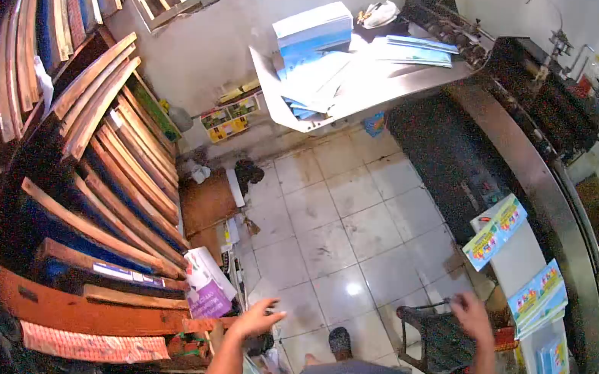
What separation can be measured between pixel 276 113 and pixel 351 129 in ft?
3.351

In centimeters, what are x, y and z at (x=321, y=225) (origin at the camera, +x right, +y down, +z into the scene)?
(13.5, 23.8, 142.8)

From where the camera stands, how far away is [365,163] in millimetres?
1530

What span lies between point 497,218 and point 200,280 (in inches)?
51.08

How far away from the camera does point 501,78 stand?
0.616m

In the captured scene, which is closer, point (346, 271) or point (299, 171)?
point (346, 271)

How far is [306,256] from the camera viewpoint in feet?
4.469

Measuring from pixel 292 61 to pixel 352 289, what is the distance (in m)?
1.203

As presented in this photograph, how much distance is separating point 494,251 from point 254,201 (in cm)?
144.5

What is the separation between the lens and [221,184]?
5.137 feet

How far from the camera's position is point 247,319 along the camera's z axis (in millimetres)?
429

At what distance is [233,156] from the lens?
155.5 cm

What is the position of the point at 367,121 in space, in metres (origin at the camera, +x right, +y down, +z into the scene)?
(0.469, -0.455, 1.536)

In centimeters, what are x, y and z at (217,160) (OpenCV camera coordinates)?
(-57.1, -17.8, 154.8)

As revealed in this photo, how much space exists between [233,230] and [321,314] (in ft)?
2.471

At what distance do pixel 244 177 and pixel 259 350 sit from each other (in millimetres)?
1148

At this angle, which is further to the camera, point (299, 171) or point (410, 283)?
point (299, 171)

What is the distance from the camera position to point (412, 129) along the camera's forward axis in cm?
136.2

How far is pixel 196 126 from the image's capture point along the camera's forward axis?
1334mm

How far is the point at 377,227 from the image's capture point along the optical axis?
1.366m
